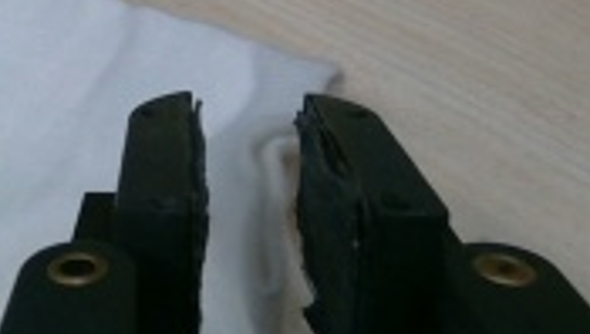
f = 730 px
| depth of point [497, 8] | 18 cm |
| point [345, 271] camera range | 8 cm |
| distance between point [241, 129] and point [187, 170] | 8 cm |
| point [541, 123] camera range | 17 cm |
